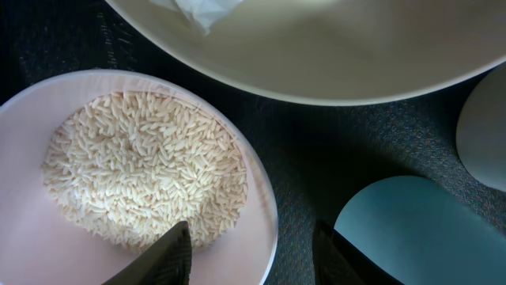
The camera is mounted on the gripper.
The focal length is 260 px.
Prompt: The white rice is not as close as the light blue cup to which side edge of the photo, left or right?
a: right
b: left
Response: a

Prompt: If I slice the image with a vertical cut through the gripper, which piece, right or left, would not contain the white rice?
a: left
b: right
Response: b

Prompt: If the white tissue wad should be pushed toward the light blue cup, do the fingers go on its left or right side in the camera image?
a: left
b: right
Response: a

